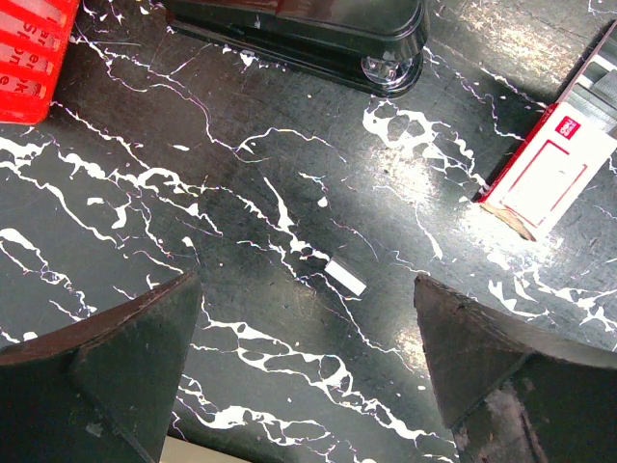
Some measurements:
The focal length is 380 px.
short loose staple strip pixel: <346, 278>
